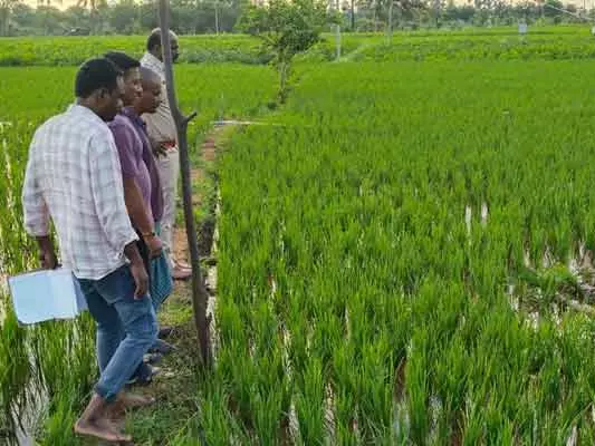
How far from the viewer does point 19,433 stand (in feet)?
8.41

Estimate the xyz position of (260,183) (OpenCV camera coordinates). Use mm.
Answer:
(-321, -345, 5905)

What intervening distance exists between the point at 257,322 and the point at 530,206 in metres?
2.63

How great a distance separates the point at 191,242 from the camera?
2822mm

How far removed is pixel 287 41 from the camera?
13436 millimetres

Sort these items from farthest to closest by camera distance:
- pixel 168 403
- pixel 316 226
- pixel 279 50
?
pixel 279 50, pixel 316 226, pixel 168 403

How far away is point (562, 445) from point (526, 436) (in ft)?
0.35

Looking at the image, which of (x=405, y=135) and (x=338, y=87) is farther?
(x=338, y=87)

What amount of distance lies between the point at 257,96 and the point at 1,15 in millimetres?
53111

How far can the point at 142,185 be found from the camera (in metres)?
2.56

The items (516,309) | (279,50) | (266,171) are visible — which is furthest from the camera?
(279,50)

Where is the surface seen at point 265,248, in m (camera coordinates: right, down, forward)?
(-0.19, 0.15, 4.08)

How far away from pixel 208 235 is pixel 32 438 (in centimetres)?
271

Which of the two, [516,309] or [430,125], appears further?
[430,125]

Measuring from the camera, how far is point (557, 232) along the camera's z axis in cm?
429

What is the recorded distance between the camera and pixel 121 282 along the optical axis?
7.74 ft

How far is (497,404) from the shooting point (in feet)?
7.82

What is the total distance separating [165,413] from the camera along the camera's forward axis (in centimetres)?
264

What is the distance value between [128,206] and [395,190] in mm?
3404

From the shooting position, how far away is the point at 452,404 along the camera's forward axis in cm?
248

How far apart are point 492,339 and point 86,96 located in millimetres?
1847

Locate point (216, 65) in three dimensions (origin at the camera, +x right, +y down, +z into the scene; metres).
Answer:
(-2.95, -5.73, 24.54)

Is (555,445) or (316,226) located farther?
(316,226)
